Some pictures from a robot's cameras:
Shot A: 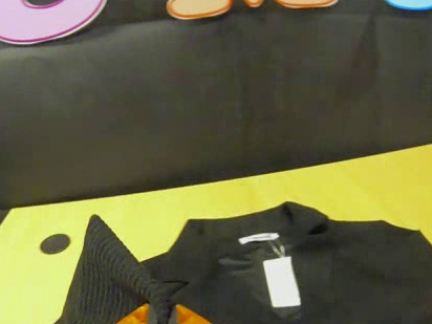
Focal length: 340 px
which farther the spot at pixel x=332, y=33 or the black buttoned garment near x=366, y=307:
The spot at pixel x=332, y=33
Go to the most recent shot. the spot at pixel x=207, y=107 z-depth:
57cm
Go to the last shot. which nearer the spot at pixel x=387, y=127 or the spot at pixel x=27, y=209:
The spot at pixel x=27, y=209
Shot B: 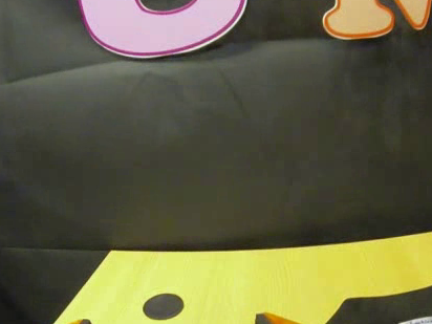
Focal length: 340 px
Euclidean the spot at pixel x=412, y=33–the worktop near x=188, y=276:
50cm
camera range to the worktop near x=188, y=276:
43cm
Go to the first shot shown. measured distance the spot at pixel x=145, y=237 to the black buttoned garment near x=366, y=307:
31cm
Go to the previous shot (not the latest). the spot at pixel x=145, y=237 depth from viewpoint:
45cm
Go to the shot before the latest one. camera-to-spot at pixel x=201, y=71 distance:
54cm
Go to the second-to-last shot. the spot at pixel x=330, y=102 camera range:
59cm
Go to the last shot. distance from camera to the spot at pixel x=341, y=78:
41cm
